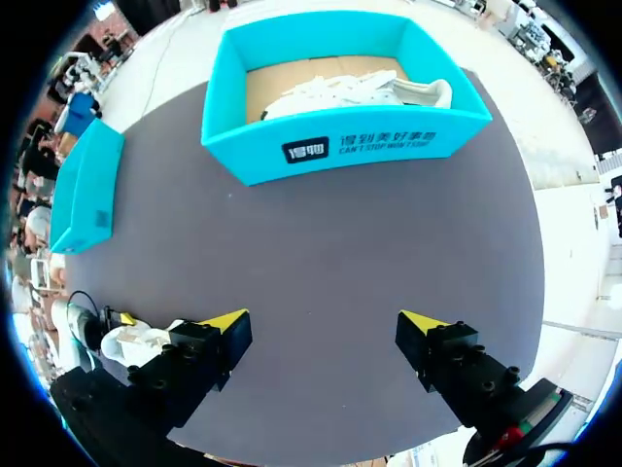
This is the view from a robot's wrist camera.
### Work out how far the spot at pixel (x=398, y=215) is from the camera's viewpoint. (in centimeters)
30.2

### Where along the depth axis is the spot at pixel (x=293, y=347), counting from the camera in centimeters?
28.5

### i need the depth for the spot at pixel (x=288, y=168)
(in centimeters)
27.5

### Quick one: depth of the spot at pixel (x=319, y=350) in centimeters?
28.5

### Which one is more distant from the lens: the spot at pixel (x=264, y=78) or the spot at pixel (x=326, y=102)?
spot at pixel (x=264, y=78)

